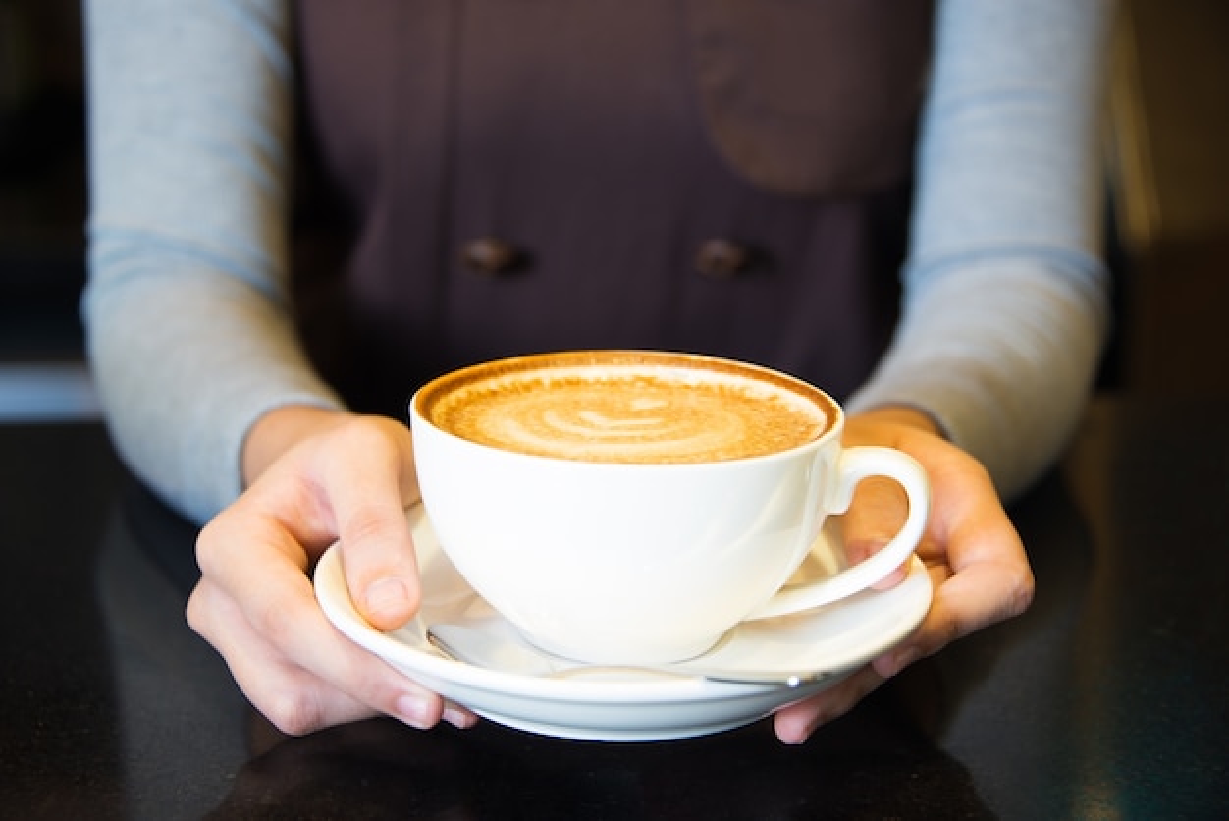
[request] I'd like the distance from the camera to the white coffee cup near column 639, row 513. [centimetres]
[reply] 52.3 cm
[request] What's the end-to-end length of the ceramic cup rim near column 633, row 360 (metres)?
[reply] 0.118 m
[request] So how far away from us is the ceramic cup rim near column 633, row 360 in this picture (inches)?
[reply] 24.2 in
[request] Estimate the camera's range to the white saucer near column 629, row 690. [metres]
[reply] 0.514 m
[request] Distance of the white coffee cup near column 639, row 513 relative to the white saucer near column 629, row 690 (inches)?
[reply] 1.7 in
